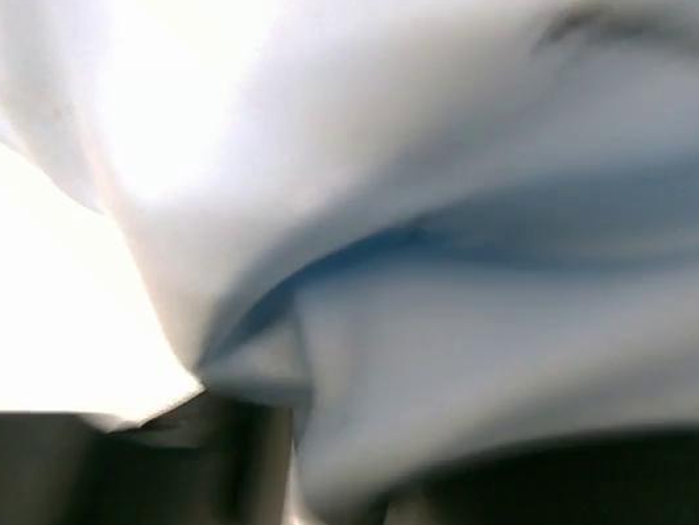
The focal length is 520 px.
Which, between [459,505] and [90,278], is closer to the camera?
[459,505]

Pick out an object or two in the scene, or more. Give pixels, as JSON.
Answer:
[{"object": "pillowcase", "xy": [479, 285]}]

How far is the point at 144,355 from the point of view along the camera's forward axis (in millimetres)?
212

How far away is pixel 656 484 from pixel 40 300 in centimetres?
23.6

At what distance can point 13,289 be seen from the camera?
21.4cm

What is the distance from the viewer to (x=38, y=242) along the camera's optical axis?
8.47 inches

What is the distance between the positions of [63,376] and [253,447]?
161mm

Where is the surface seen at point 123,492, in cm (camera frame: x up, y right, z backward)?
(-2.1, -2.0, -4.5)

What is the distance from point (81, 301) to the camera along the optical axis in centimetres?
21.4

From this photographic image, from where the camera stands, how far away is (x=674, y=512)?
0.030 meters

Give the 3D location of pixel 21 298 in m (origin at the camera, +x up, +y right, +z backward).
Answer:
(-0.015, -0.137, -0.214)

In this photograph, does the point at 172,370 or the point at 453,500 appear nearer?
the point at 453,500

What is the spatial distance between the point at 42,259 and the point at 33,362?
0.141ft

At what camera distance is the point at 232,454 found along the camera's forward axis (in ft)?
0.238

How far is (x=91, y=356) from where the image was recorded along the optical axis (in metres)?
0.213

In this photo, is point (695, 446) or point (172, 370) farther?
point (172, 370)

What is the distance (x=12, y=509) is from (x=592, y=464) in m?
0.036

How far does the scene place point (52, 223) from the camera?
0.215 meters
